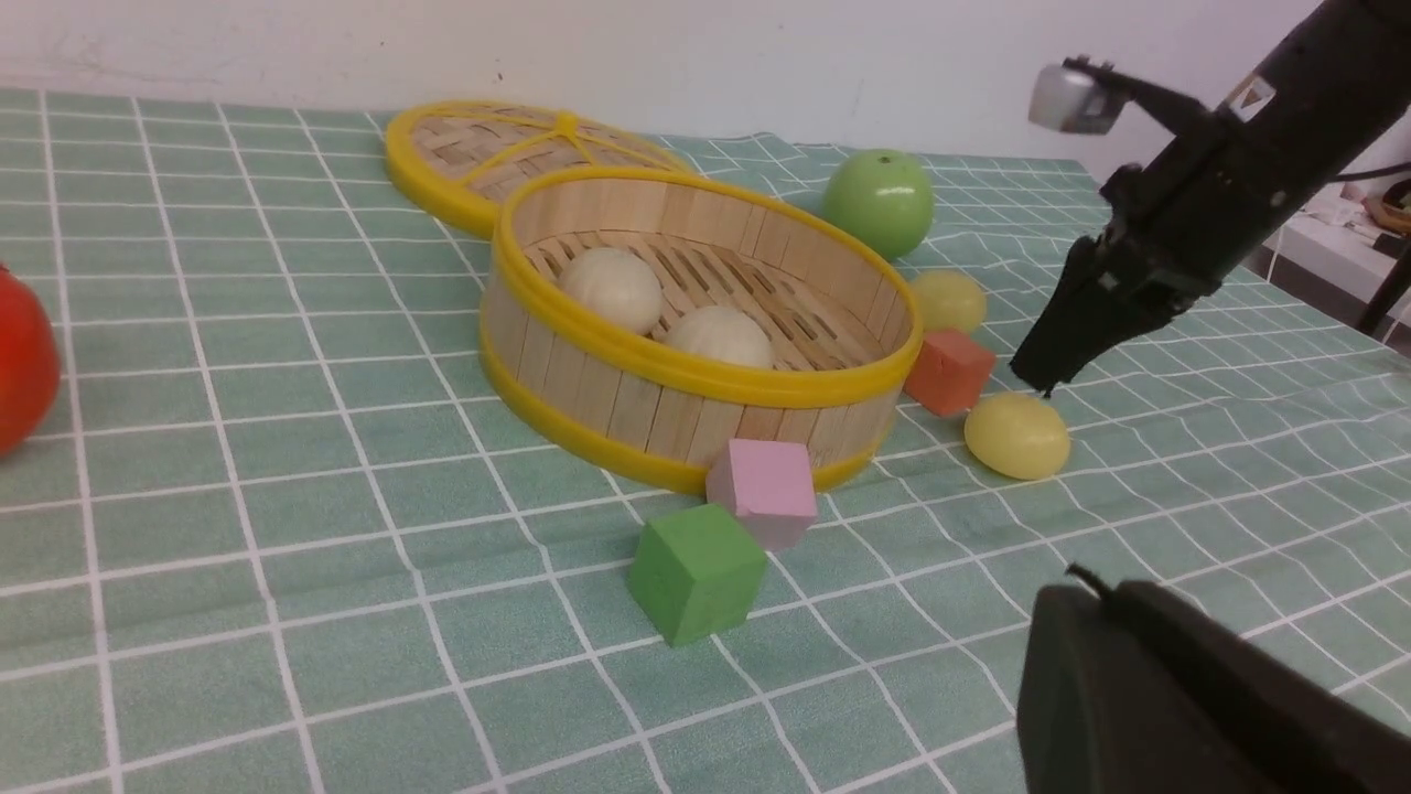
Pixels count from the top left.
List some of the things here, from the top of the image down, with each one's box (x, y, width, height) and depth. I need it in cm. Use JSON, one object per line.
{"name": "round yellow wooden lid", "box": [386, 101, 307, 137], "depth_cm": 62.7}
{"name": "green ball", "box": [820, 149, 114, 112], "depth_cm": 69.9}
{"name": "pale yellow ball", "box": [911, 270, 76, 64], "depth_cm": 63.5}
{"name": "red cube", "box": [904, 330, 93, 87], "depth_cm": 55.0}
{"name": "pale yellow ball", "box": [963, 393, 107, 88], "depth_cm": 50.3}
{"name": "pink cube", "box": [707, 439, 110, 112], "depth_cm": 40.0}
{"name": "green cube", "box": [627, 504, 140, 143], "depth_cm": 34.8}

